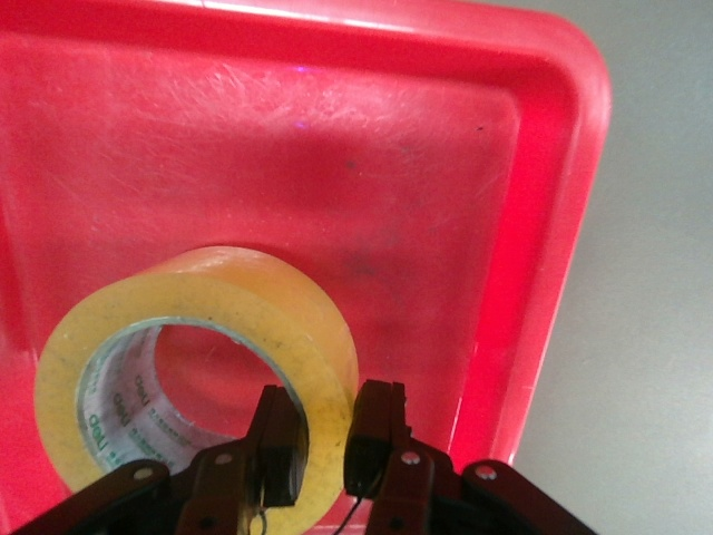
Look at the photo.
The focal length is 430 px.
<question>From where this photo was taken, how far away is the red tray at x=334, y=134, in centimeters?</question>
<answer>18.6 centimeters</answer>
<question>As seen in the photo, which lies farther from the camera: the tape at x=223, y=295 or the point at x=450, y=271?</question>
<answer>the point at x=450, y=271</answer>
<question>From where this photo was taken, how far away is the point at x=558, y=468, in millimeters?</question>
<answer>269 millimeters</answer>
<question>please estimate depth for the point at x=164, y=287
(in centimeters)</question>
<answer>12.4 centimeters</answer>
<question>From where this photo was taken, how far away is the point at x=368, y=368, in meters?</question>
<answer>0.228 meters</answer>
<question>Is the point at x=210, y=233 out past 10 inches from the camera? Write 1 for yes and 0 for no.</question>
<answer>0</answer>
